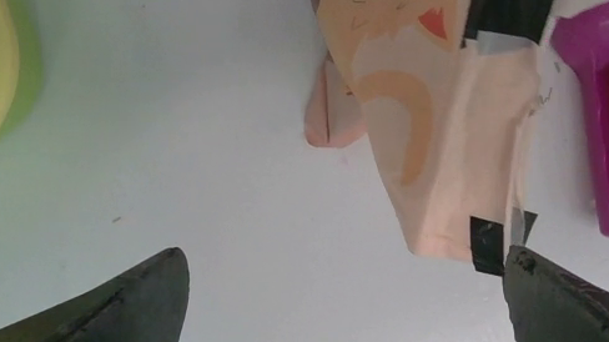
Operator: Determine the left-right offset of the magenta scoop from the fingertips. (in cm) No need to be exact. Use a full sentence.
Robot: Laterally, the magenta scoop lies away from the gripper tips by 15 cm to the right.
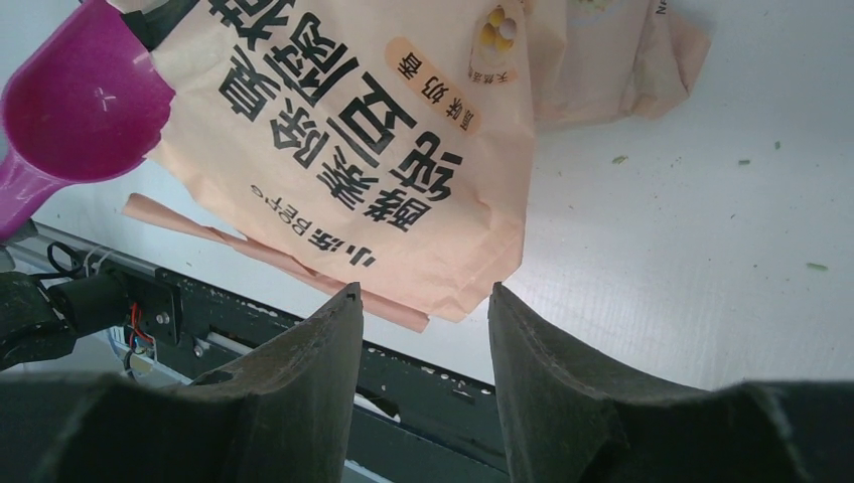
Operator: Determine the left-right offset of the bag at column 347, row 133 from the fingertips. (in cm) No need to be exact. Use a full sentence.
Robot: Laterally, the bag at column 347, row 133 lies away from the gripper tips by 3 cm to the left.
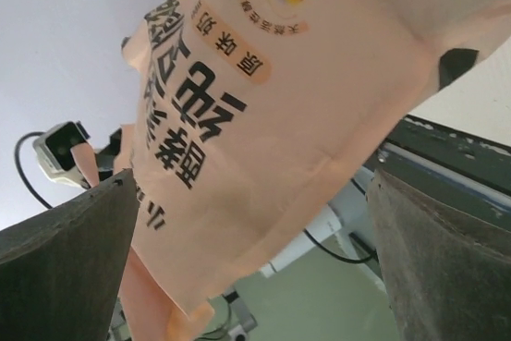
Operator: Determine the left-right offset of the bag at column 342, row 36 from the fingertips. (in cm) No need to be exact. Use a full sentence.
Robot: Laterally, the bag lies away from the gripper tips by 3 cm to the right.
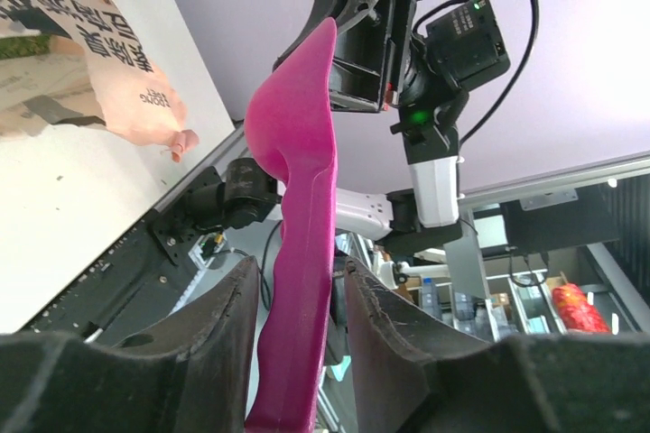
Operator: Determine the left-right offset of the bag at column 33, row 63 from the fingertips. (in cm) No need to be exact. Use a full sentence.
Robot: Laterally, the bag at column 33, row 63 lies away from the gripper tips by 23 cm to the left.
